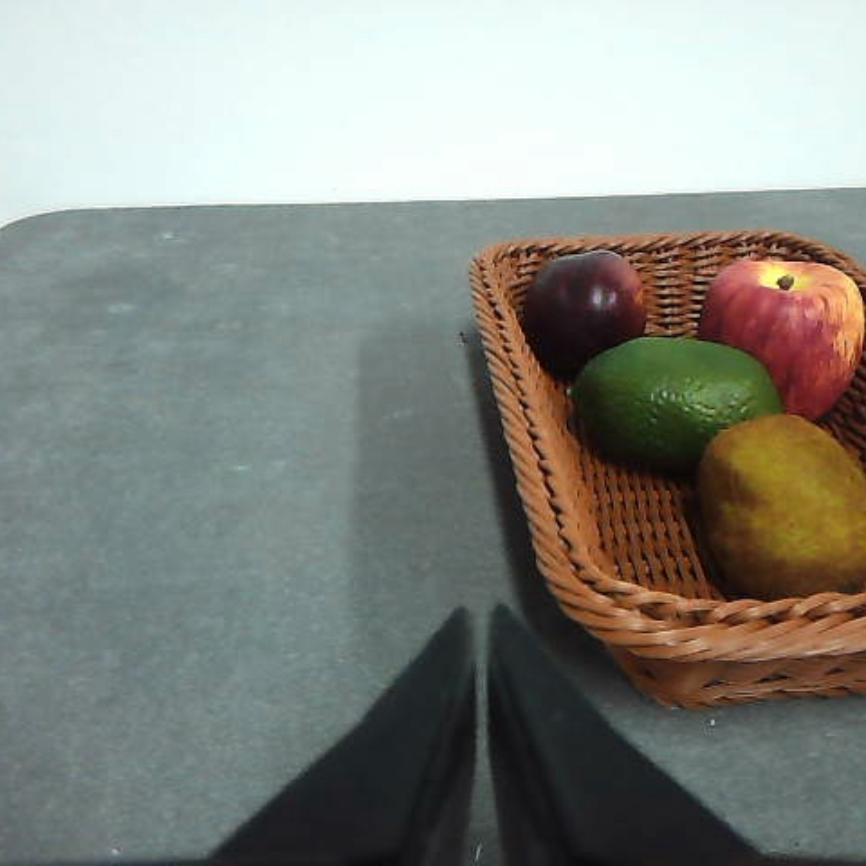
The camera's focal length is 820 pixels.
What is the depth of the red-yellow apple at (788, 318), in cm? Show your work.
Real size ≈ 7.2 cm
Endpoints: (727, 265), (853, 375)
Size in pixels = √((853 − 727)² + (375 − 265)²) = 167 px
Distance from the camera = focal length × real size ÷ size in pixels = 820 × 7.2 ÷ 167 = 35.4 cm
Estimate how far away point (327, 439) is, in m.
0.386
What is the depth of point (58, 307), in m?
0.509
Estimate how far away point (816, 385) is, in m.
0.348
